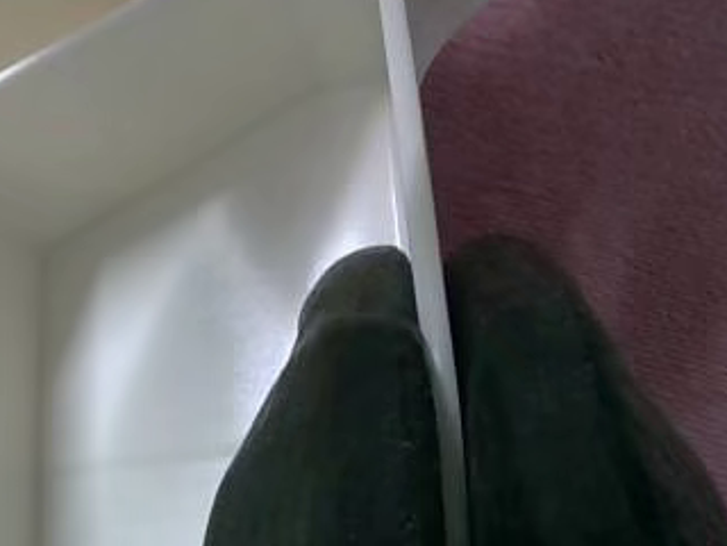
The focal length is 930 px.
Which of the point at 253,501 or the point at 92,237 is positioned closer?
the point at 253,501

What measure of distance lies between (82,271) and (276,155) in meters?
0.038

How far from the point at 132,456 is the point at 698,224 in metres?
0.101

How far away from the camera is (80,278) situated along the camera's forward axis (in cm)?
15.5

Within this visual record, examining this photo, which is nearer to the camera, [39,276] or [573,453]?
[573,453]

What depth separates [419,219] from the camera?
0.082 m

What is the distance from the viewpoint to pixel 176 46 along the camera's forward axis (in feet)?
0.417

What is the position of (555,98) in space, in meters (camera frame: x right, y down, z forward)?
(0.036, -0.033, 0.173)

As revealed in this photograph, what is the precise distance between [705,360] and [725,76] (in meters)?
0.056

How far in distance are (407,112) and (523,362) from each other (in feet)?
0.102

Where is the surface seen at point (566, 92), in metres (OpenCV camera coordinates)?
(0.039, -0.034, 0.173)

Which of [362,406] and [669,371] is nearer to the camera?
[362,406]

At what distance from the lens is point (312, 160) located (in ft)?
0.472

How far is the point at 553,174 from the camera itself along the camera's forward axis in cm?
16.6

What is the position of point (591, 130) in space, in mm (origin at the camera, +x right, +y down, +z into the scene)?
(42, -26, 169)

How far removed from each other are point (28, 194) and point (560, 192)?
0.298ft

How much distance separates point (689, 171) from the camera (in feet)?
0.536

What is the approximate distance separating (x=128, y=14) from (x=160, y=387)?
2.27 inches

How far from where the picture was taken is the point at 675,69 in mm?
172

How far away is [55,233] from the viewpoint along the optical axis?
157 millimetres

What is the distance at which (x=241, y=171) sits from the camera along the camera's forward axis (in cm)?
14.9
